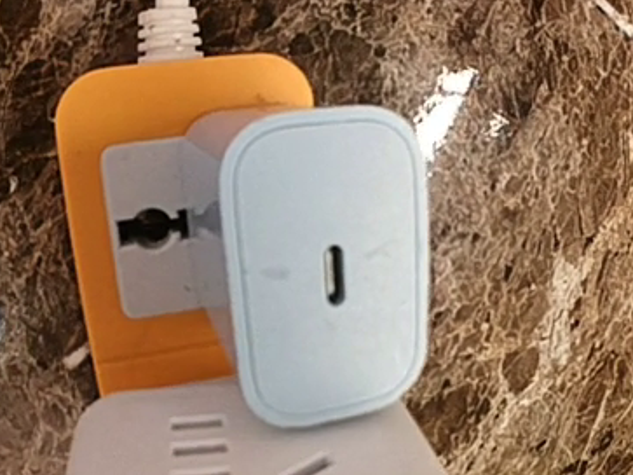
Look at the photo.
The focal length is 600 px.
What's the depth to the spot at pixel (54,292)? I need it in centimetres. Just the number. 13.4
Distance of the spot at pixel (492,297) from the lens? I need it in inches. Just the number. 6.9
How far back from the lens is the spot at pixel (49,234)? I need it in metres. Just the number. 0.131
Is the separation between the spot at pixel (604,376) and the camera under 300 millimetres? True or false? true
